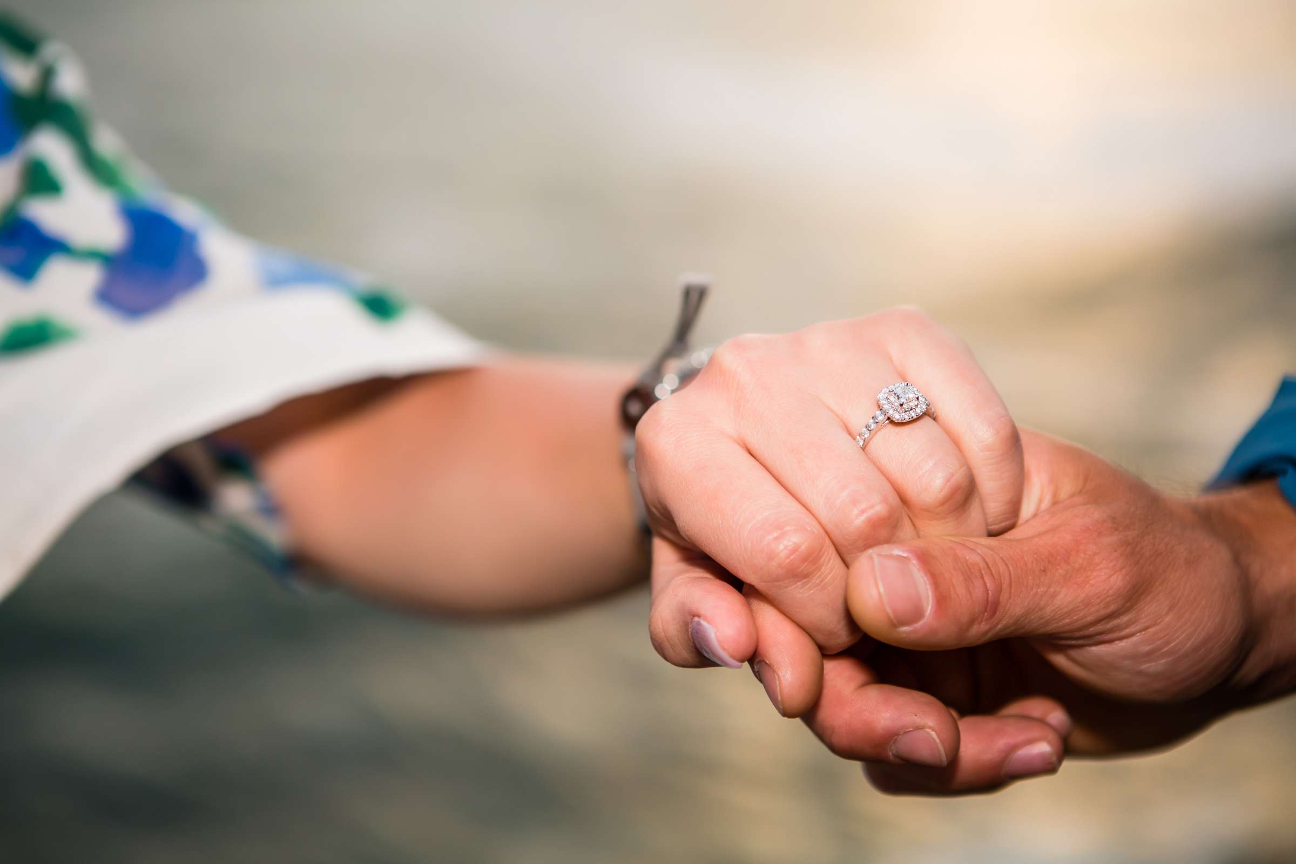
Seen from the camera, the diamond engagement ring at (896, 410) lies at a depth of 0.30 metres.
